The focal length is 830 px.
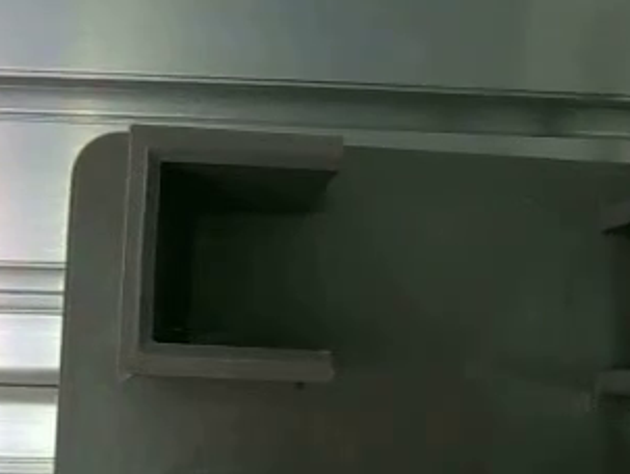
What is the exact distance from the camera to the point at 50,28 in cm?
17.2

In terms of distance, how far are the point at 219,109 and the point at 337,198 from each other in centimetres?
3.2

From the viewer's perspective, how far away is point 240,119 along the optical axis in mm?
177

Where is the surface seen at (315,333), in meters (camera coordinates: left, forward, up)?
(0.000, 0.165, -0.019)

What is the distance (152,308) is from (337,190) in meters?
0.057

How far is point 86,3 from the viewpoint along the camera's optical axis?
0.174m

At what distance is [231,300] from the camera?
16.4cm

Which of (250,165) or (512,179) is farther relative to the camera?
(512,179)

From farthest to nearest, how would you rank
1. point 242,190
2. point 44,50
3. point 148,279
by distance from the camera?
point 44,50
point 242,190
point 148,279

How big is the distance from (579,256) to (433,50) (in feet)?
0.173

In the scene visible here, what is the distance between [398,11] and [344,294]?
6.2 centimetres

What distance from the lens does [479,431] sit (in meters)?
0.166

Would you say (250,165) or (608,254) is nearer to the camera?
(250,165)

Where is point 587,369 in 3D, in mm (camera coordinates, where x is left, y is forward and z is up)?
(-55, 171, -27)

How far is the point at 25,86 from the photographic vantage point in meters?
0.171

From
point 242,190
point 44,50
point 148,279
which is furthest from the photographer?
point 44,50

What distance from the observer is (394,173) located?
17.2cm

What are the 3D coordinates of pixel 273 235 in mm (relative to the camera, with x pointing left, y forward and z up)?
(9, 167, 0)

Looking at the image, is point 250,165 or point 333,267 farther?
point 333,267

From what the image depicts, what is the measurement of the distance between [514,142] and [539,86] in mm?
13

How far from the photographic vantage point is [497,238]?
172 millimetres

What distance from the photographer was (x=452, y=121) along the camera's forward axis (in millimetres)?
183
